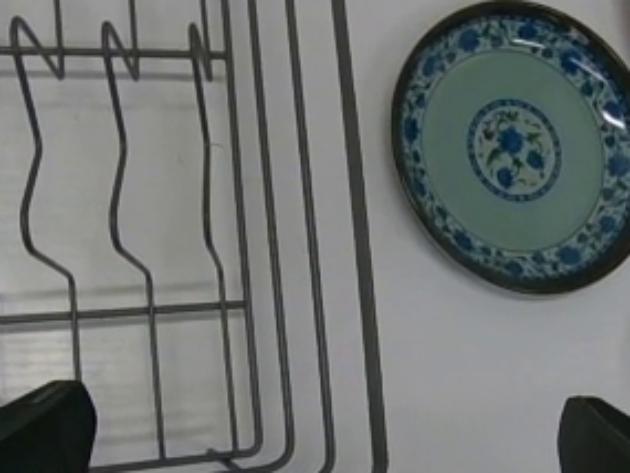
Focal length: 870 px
| lens-to-point 96,85 distance | 0.391 m. |
| point 18,204 distance from lens | 0.370 m. |
| estimated depth of point 438,124 | 0.431 m. |
| camera depth of point 215,43 | 0.412 m. |
| depth reading for point 343,23 | 0.428 m. |
